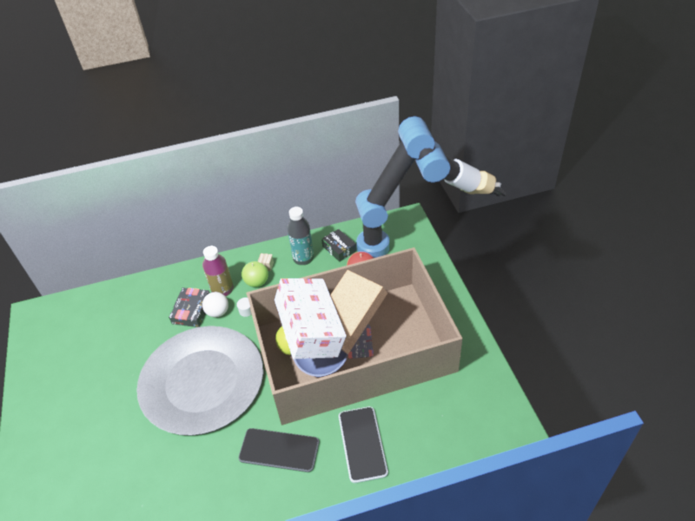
Question: how far away is the box seen at (339,245) from the camera in this shot
Answer: 1.56m

Question: In this image, is the bottle seen at (217,272) over 0.7m away from the camera?
Answer: Yep

Question: Which one is more in the foreground, the cylinder seen at (244,307) or the point at (604,216)?
Answer: The cylinder seen at (244,307)

Question: Please report the distance between the lens and the point at (241,449).
Answer: 1.24m

Question: How far away does the phone seen at (279,450) sit from the point where this was shot?
Answer: 1.24m

Question: Who is nearer to the camera, the point at (476,185) or the point at (605,345)?
Answer: The point at (476,185)

Question: how far between the cylinder seen at (244,307) and the point at (356,372)
Answer: 0.36m

